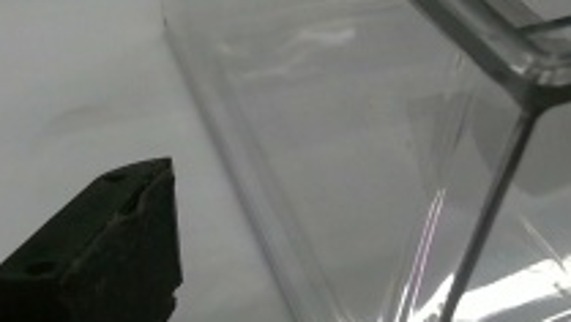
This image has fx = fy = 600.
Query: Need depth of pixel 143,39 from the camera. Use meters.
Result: 0.241 m.
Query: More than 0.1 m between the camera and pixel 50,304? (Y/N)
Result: N.
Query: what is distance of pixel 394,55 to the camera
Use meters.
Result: 0.072 m.
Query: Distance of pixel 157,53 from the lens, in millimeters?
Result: 236 mm.
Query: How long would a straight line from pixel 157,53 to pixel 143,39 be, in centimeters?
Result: 1.0 cm.
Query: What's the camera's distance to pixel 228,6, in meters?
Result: 0.147 m.
